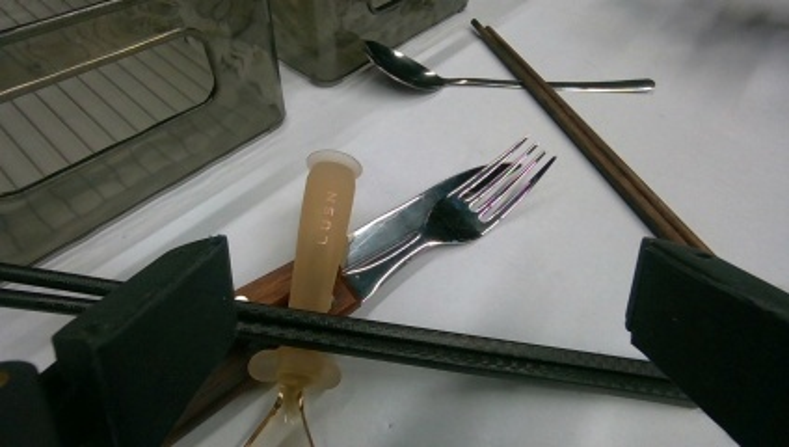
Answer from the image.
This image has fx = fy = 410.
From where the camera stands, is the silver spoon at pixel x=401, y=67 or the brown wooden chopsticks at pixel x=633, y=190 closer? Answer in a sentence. Looking at the silver spoon at pixel x=401, y=67 and the brown wooden chopsticks at pixel x=633, y=190, the camera sits closer to the brown wooden chopsticks.
